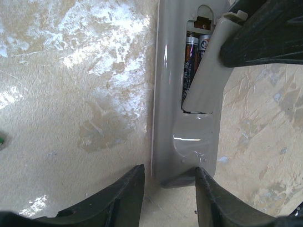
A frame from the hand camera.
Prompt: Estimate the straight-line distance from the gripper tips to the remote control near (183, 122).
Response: Approximately 35 millimeters.

